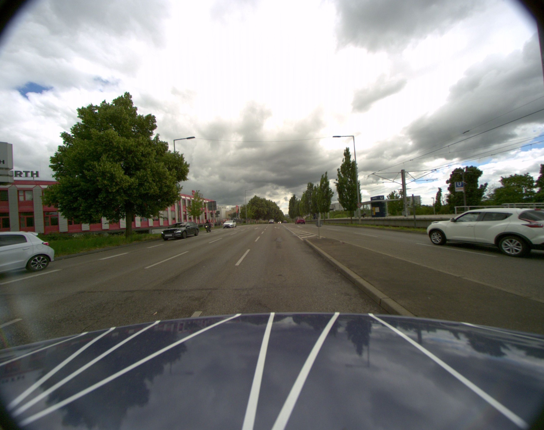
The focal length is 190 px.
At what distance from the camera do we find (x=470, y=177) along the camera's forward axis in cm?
3941

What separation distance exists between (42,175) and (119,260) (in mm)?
32219

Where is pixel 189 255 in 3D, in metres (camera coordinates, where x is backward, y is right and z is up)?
(-8.89, -3.90, -1.78)

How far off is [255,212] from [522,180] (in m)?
80.1

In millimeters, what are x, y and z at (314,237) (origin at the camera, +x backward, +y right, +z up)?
(-14391, 3157, -1507)

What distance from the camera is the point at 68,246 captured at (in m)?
10.4

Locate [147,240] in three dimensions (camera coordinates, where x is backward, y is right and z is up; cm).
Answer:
(-1571, -1035, -193)

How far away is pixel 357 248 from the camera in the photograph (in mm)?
8331

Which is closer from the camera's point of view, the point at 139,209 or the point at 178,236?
the point at 178,236

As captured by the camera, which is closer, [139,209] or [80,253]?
[80,253]

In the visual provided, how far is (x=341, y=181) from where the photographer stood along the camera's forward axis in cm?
2553

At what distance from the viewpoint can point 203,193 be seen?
5551cm

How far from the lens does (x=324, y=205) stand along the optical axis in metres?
36.1

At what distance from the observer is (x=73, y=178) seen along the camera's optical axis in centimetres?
1352

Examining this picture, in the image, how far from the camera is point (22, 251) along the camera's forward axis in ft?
20.7

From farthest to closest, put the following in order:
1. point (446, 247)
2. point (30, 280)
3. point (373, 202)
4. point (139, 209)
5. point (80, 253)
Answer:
1. point (373, 202)
2. point (139, 209)
3. point (80, 253)
4. point (446, 247)
5. point (30, 280)

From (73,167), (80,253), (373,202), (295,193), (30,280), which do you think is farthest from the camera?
(295,193)

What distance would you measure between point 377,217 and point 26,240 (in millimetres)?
33064

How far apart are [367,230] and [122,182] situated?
2008 centimetres

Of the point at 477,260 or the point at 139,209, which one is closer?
the point at 477,260

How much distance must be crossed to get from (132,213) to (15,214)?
1958 centimetres

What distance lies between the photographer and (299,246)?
1013 centimetres

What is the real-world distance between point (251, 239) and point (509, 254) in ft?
41.5
